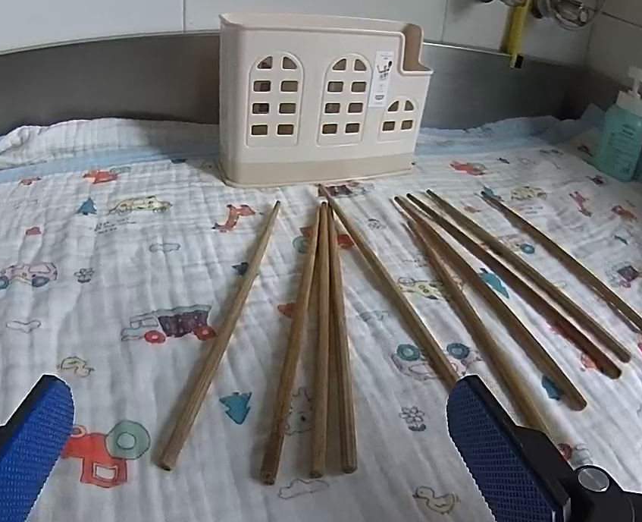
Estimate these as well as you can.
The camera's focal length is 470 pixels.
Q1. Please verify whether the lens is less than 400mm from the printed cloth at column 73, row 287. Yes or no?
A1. Yes.

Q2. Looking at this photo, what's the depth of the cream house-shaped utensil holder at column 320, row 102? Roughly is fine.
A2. Around 374mm.

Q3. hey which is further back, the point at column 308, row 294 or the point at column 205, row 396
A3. The point at column 308, row 294.

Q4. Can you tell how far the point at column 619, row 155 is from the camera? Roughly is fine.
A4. Around 548mm.

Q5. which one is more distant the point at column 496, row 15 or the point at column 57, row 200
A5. The point at column 496, row 15.

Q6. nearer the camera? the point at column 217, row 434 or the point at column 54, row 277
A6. The point at column 217, row 434.

